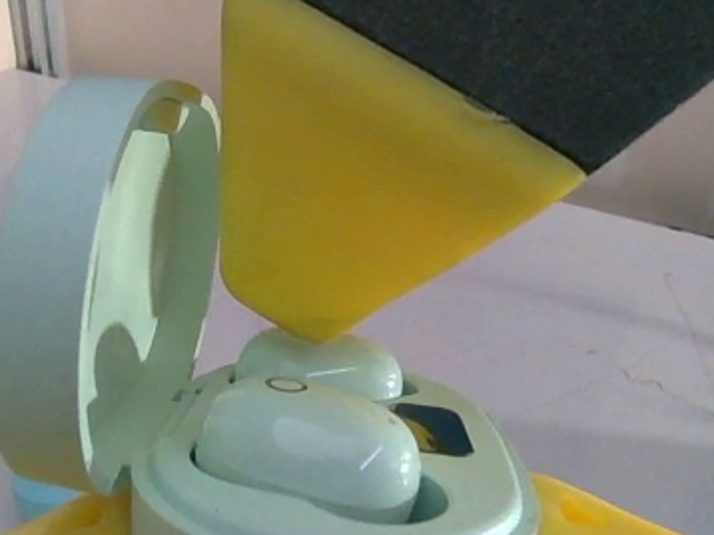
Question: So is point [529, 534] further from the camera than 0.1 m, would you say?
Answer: No

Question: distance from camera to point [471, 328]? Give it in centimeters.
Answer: 49.2 cm

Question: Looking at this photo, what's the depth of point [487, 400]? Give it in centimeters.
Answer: 43.9 cm

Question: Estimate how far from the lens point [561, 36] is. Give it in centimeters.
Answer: 6.4 cm

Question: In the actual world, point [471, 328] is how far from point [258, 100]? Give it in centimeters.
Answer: 43.1 cm

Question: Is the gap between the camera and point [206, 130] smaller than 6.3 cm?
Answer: No

